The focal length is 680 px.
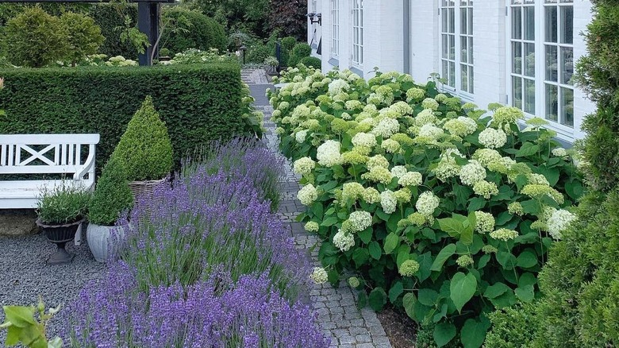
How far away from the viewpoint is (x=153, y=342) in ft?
8.72

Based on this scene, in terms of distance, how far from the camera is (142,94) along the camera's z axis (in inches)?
305

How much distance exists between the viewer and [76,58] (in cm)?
1031

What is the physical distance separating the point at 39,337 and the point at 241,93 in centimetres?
709

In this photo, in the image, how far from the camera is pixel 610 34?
2.08m

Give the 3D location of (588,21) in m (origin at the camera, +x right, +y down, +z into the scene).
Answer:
(1.83, -0.99, 4.45)

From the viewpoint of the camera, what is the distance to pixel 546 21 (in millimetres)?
5398

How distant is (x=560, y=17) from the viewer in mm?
5137

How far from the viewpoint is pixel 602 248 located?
2004mm

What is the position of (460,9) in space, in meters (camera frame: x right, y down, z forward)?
(1.69, -1.85, 7.61)

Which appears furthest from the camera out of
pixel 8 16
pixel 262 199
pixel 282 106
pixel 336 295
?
pixel 8 16

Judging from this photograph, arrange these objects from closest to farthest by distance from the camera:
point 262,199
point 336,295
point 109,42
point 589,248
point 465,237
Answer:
point 589,248, point 465,237, point 336,295, point 262,199, point 109,42

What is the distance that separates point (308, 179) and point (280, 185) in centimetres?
202

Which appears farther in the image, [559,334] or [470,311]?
[470,311]

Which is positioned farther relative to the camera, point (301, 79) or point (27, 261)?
point (301, 79)

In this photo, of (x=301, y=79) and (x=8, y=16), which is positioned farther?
(x=8, y=16)

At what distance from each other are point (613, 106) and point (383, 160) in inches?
97.2

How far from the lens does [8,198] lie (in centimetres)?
635

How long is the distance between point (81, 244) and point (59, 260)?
1.93 ft

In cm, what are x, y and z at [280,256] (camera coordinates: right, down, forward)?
(-17, 48, 398)

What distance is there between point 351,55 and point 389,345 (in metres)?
11.0

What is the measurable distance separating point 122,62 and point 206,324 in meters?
8.28

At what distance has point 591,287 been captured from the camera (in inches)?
77.5
